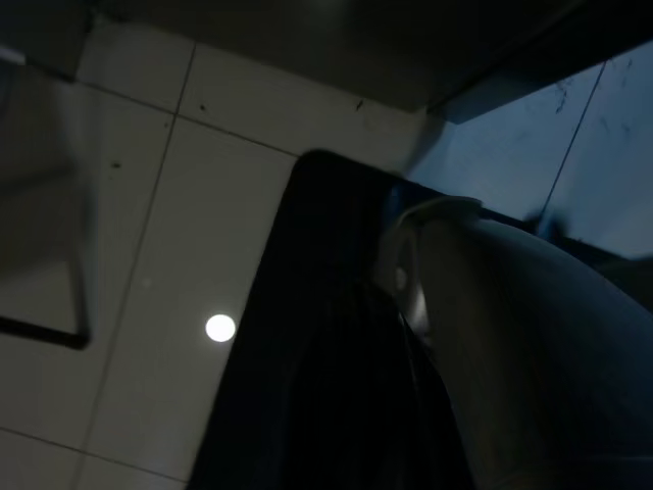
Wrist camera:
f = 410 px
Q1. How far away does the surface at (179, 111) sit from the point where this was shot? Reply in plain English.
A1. The z-distance from the camera to the surface at (179, 111) is 64.2 cm.

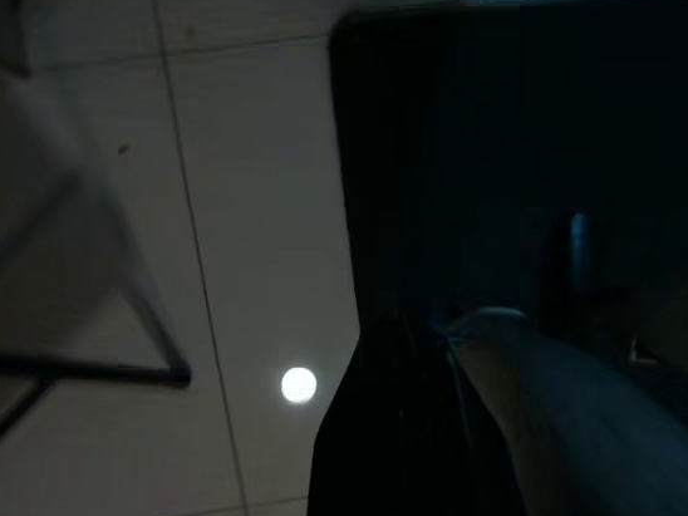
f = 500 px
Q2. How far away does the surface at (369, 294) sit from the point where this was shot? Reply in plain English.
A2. The z-distance from the camera to the surface at (369, 294) is 66.2 cm.

